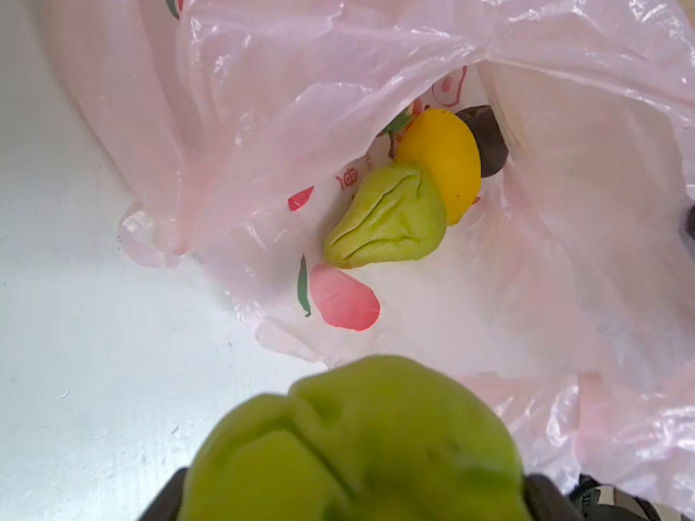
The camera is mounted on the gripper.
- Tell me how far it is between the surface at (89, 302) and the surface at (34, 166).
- 61 mm
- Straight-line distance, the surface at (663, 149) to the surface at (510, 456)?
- 194 mm
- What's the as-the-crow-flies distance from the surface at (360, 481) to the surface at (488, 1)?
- 154 mm
